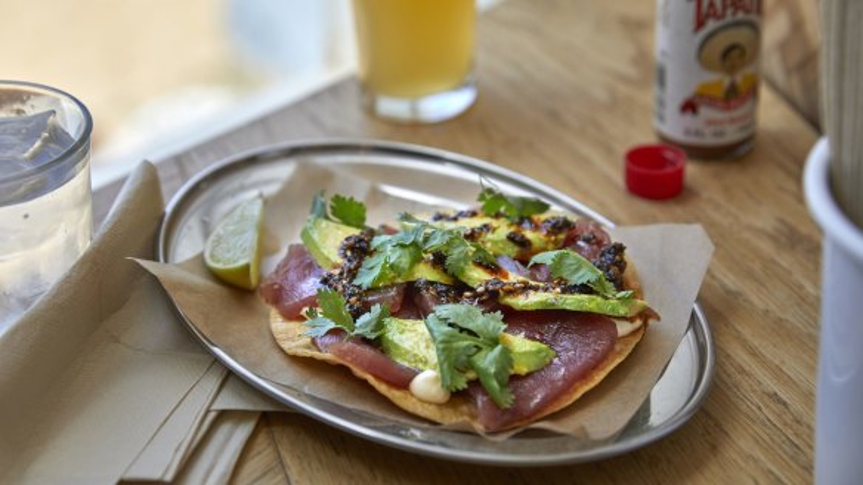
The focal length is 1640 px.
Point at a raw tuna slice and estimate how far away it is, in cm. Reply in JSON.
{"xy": [557, 374], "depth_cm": 64.0}
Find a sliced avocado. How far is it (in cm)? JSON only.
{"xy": [426, 357], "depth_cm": 64.7}
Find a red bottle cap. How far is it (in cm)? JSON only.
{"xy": [655, 170], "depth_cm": 80.5}
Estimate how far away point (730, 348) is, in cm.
69.6
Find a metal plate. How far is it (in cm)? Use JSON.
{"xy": [455, 194], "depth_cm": 79.4}
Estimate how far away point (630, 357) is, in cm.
66.5
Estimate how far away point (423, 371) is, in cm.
64.2
